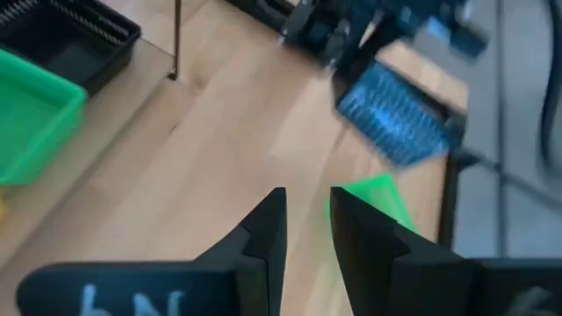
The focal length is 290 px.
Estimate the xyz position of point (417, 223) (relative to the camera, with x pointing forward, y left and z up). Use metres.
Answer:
(0.490, -0.240, -0.118)

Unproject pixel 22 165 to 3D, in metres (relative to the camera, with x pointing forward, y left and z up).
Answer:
(0.254, 0.237, -0.008)

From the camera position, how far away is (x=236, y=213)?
1.293 ft

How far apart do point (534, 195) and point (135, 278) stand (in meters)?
2.562

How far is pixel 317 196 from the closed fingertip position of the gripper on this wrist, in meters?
0.344

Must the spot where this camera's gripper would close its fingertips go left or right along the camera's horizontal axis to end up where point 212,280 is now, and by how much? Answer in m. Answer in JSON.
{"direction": "left", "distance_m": 0.019}

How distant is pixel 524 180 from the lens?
1912 millimetres

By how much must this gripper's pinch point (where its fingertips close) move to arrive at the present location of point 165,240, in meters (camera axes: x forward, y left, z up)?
(0.242, 0.155, -0.088)

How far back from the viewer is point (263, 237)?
0.221ft

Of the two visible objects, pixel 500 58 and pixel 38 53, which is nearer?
pixel 38 53

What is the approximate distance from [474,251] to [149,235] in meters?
1.758

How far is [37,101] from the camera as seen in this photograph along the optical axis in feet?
1.050

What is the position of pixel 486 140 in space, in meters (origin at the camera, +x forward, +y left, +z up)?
(1.930, -1.428, 0.115)

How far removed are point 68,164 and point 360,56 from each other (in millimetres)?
343

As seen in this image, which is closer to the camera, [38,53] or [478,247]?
[38,53]

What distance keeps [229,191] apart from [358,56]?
0.806 ft

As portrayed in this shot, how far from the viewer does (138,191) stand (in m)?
0.362

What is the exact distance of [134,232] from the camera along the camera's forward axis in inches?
13.51

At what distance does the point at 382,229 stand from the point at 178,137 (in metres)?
0.382

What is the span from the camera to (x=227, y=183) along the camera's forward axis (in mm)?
407

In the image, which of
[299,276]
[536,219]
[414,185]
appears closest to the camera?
[299,276]

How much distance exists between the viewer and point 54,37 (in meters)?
0.359

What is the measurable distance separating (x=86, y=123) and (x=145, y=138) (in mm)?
74

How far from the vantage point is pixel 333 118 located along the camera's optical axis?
1.707 ft

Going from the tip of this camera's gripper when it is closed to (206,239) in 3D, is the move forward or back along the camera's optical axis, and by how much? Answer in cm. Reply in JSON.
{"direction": "forward", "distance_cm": 25.9}

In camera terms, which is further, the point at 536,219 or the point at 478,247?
the point at 536,219

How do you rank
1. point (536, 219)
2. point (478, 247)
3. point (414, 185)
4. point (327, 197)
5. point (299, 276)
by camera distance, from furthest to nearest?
point (536, 219), point (478, 247), point (414, 185), point (327, 197), point (299, 276)
